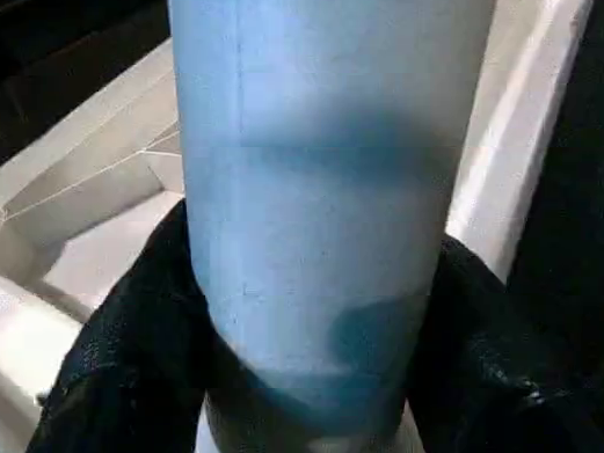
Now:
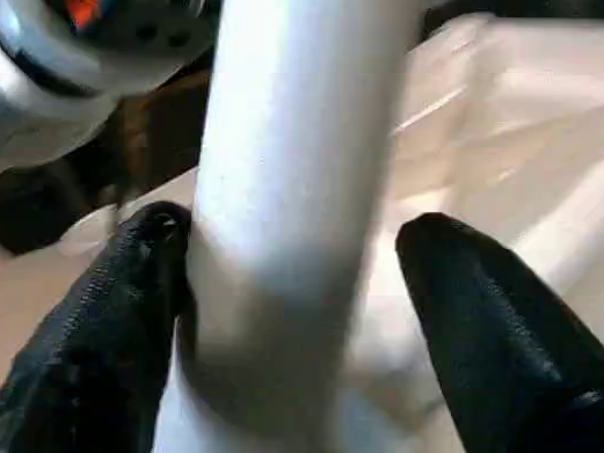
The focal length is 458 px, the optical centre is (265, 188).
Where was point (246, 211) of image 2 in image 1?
moved
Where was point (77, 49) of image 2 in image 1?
out of view
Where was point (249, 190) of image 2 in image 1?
moved
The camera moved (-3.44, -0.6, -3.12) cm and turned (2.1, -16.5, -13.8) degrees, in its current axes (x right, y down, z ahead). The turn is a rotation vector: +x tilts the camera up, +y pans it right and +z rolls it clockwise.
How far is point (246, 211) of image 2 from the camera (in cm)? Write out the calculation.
In image 1: it moved, so can't triangulate
Estimated depth ≈ 8.1 cm
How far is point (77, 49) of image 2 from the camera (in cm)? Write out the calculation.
In image 1: out of view, so can't triangulate
Estimated depth ≈ 14.9 cm
